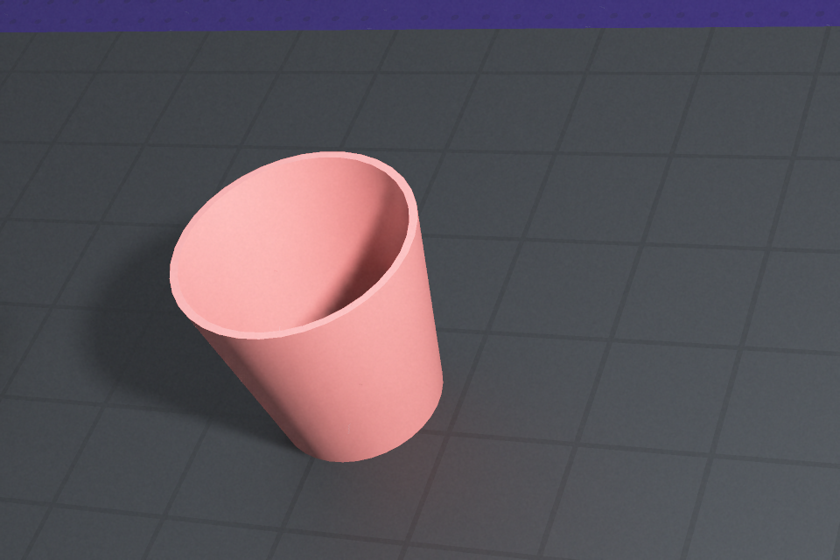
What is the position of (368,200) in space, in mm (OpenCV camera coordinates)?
(-18, -29, 708)

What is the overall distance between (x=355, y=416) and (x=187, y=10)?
1539mm

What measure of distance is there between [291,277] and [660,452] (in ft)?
0.507

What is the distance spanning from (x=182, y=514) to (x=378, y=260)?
11.7 cm

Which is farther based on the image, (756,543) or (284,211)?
(284,211)

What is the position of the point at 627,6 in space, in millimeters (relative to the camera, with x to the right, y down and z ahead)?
(208, -274, 1963)

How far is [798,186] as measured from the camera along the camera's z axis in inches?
29.42

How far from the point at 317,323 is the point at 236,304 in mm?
78

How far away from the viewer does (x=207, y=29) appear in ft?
7.005

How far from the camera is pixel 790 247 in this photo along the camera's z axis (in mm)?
727

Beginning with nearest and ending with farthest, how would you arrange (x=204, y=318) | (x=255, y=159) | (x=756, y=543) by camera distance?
1. (x=756, y=543)
2. (x=204, y=318)
3. (x=255, y=159)

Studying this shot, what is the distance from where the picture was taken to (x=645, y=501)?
2.178 ft

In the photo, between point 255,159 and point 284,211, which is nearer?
point 284,211

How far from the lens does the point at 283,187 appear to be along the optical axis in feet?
2.339

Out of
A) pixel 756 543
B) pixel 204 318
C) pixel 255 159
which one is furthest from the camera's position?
pixel 255 159

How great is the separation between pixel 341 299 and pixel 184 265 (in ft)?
0.249

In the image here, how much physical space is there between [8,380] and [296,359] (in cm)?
18.6

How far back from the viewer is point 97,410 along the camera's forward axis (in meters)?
0.767

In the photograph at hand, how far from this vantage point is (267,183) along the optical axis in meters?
0.711

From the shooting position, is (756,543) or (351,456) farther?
(351,456)

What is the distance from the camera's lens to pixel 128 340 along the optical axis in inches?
31.13

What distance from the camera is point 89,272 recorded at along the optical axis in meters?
0.827

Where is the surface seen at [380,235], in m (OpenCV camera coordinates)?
(-0.015, -0.016, 0.716)
